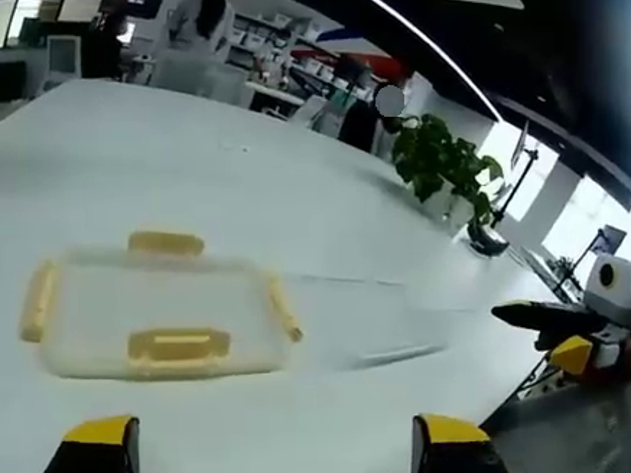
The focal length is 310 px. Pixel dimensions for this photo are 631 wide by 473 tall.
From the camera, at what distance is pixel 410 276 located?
44.7 cm

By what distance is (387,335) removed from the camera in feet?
0.956

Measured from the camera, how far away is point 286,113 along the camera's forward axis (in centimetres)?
323.6

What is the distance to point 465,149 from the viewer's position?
81.5 centimetres

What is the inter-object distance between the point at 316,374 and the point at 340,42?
5.490 meters

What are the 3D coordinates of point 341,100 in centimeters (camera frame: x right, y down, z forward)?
(39.9, -198.1, 411.8)

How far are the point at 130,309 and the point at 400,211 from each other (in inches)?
27.15

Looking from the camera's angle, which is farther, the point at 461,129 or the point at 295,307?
the point at 461,129

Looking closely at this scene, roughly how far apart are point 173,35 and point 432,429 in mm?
2908

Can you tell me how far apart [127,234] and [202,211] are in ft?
0.338

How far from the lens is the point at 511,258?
1.238 meters

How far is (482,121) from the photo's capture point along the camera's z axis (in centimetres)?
501.5

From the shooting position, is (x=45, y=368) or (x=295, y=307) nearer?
(x=45, y=368)

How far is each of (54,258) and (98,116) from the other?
45.9 centimetres

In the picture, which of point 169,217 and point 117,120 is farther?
point 117,120

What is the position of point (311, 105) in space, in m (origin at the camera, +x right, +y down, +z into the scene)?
(-0.024, -1.312, 2.874)

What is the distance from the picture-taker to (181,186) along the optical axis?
358mm

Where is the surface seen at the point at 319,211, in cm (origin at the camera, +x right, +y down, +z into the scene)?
(0.7, -4.0, 48.8)

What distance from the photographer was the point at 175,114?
2.177 ft

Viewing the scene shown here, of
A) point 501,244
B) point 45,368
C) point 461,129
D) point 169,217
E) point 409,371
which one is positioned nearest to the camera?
point 45,368

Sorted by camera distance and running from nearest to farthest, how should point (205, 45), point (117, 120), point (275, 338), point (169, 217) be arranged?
point (275, 338) → point (169, 217) → point (117, 120) → point (205, 45)

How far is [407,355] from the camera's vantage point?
0.916ft

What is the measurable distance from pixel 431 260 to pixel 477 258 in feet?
1.114
